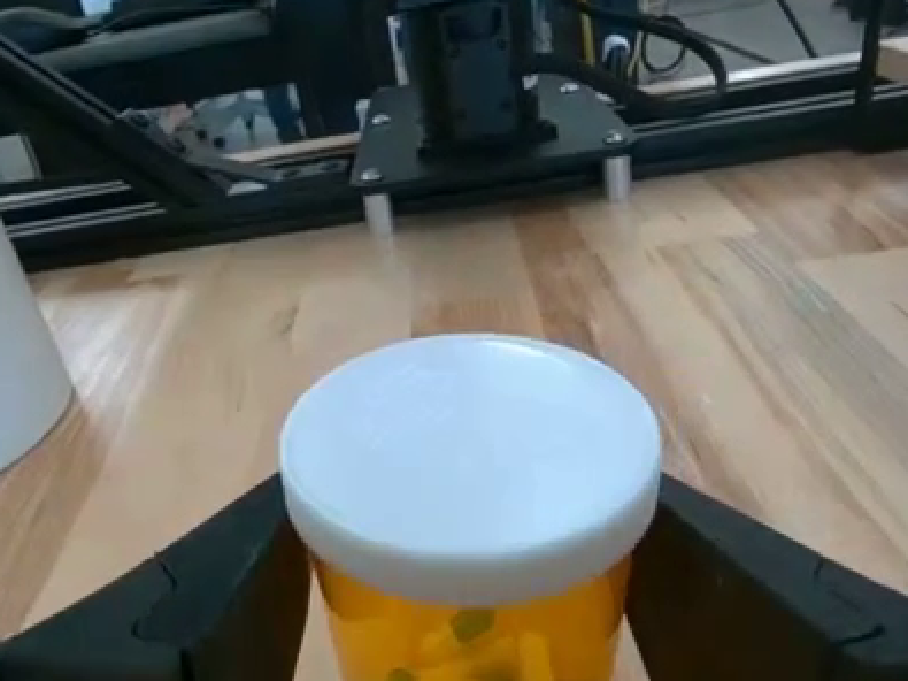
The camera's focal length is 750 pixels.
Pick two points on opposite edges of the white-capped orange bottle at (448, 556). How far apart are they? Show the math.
Physical span ≈ 3.4 cm
Edge pixels: (311, 556), (628, 556)
Span in pixels = 628 − 311 = 317 px
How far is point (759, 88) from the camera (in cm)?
36.5
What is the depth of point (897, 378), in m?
0.190
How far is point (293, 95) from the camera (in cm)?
74.1
